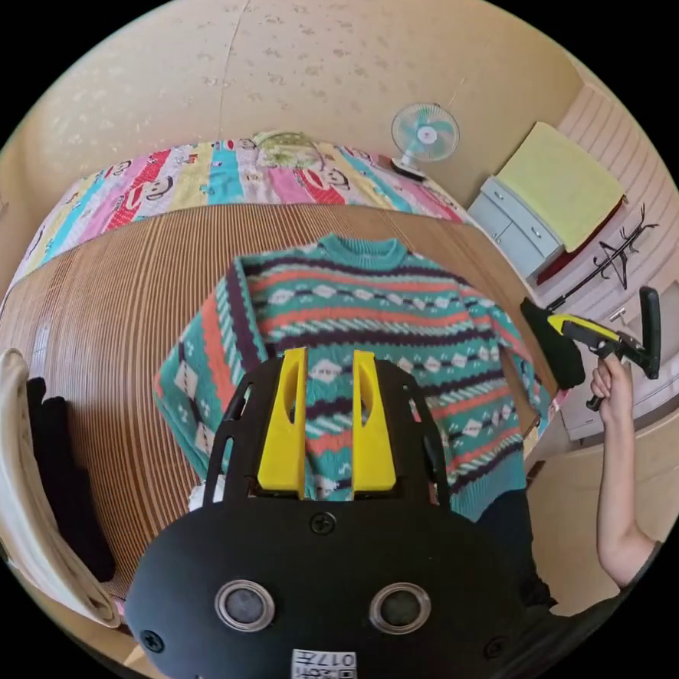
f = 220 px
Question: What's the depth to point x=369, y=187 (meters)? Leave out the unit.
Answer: 0.904

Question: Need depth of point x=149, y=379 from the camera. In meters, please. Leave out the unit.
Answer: 0.282

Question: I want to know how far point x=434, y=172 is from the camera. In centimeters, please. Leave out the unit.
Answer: 153.4

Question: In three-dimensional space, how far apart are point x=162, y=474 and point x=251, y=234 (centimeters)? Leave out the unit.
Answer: 58.1

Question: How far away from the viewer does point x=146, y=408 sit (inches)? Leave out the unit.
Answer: 10.2

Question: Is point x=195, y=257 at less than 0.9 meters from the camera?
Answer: Yes.

